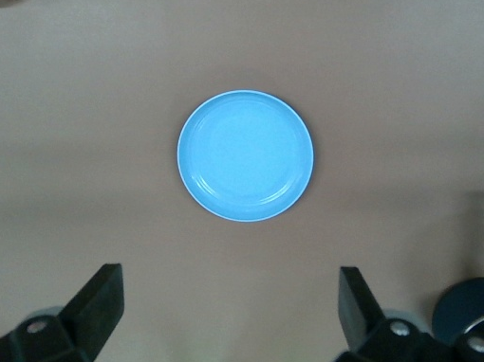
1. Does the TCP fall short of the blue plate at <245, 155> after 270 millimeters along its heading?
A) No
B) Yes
B
